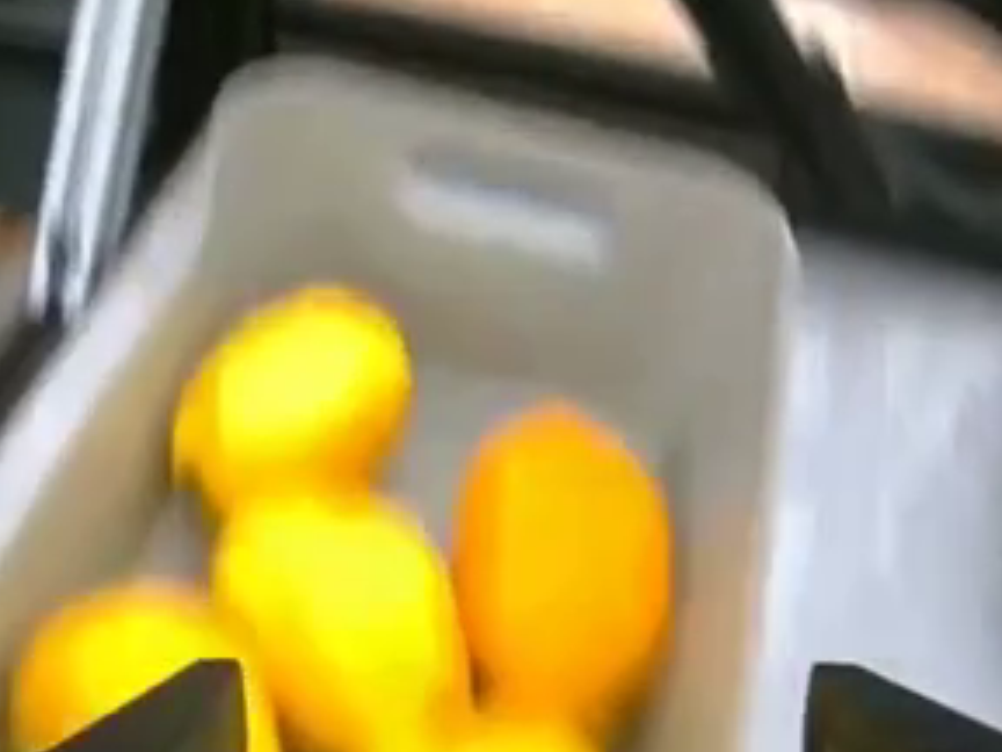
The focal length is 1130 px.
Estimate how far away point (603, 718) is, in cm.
24.5
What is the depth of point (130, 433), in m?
0.261
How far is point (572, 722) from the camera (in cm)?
23.9
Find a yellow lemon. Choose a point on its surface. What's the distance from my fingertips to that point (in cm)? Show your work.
Where the fingertips would meet: at (538, 704), depth ~ 10.9 cm
Yellow lemon: at (297, 395), depth ~ 26.4 cm
Ahead = object depth - fingertip depth = 26.4 - 10.9 = 15.5 cm
Right of the fingertips ~ -4.1 cm
Down from the fingertips ~ -4.6 cm
Total distance = sqrt(ahead**2 + right**2 + down**2) = sqrt(15.5**2 + (-4.1)**2 + (-4.6)**2) = 16.7 cm
